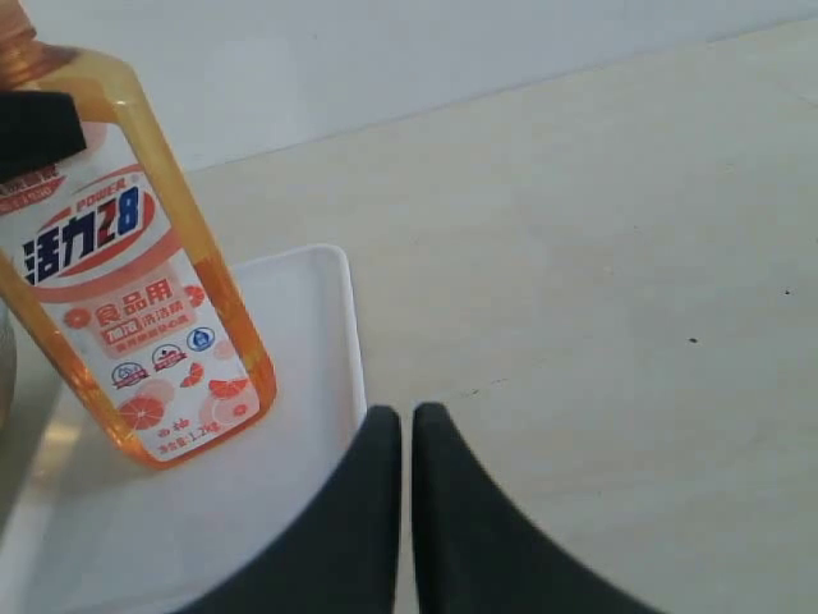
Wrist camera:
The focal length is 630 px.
I need to move sideways to line up with the bottle, and the move is 12.9 cm left.
The white tray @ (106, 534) is positioned to the gripper's left.
Measured along the approach axis, the fingertips are short of the white tray by 16.2 cm.
The fingertips would draw even with the bottle after a forward move of 16.8 cm.
